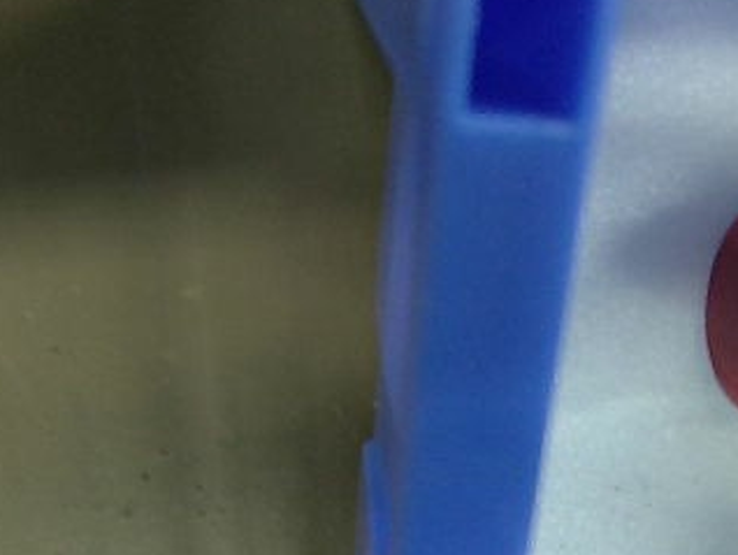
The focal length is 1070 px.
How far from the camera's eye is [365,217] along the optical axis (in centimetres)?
27.5

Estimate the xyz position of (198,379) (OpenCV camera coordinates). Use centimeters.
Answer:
(-4.6, 2.7, 28.6)

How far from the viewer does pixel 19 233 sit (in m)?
0.266

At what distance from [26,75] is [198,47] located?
4.1cm

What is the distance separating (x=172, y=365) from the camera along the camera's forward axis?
0.931 feet

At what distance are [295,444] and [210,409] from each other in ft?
0.085

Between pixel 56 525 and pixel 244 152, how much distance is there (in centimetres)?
11.9

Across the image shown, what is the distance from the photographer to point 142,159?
263 millimetres

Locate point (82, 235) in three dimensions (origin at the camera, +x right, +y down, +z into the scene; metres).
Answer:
(-0.072, -0.011, 0.268)

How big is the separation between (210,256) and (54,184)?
42 millimetres

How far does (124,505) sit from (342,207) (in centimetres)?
10.4

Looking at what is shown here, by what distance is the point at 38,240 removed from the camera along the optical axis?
26.7 centimetres

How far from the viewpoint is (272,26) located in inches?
10.08

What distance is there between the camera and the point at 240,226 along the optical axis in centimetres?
27.3

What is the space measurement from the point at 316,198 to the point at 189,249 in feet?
0.115

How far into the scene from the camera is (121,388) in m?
0.284

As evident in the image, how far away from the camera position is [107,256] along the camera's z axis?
0.889 feet

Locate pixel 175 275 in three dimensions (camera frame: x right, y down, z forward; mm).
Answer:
(-50, -1, 275)
